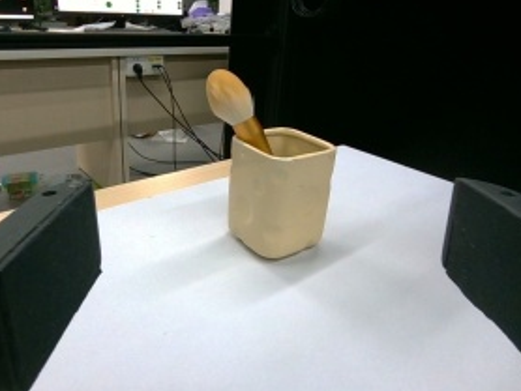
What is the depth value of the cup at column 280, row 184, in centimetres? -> roughly 36.1 centimetres
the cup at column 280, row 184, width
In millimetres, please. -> roughly 100 millimetres
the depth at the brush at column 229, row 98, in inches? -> roughly 14.7 inches
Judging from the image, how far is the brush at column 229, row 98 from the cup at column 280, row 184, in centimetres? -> roughly 9.2 centimetres
